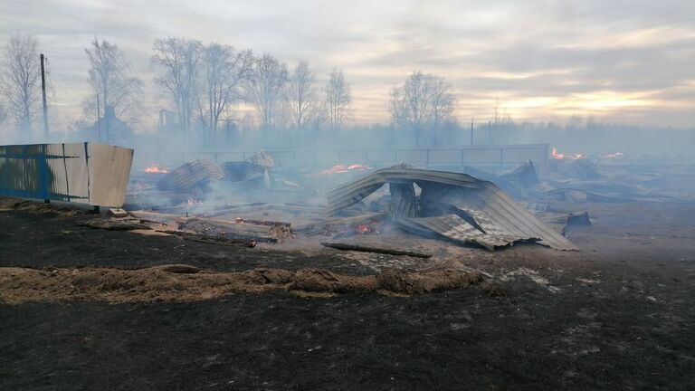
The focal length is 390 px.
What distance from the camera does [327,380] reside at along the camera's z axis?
364 centimetres

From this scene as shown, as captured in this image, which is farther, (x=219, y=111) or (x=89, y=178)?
(x=219, y=111)

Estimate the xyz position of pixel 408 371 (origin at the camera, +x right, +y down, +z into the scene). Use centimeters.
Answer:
(60, 173, 381)

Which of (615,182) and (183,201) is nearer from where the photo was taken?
(183,201)

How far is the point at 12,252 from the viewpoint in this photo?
27.2ft

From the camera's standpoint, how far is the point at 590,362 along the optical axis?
405 cm

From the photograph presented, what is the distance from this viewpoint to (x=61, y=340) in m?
4.45

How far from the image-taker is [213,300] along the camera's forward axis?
19.0 ft

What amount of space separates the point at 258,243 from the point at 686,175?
41479 millimetres

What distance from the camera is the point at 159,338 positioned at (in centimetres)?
457

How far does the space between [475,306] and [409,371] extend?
225cm

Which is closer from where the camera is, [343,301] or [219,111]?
[343,301]

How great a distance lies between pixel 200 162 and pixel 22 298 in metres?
17.4

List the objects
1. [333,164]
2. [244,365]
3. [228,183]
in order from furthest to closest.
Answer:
[333,164] → [228,183] → [244,365]

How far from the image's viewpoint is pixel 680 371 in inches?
153

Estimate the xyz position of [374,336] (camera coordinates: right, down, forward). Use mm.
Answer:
(320, 1686, 4641)

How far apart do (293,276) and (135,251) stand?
4260mm

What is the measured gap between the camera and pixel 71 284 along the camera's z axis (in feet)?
20.6

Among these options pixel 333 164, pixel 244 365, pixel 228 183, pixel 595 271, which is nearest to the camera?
pixel 244 365

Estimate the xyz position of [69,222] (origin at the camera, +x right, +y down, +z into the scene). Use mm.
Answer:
(-8504, 816, 11836)

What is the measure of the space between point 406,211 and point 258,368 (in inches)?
361

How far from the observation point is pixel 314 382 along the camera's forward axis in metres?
3.61

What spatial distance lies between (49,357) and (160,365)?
4.07ft
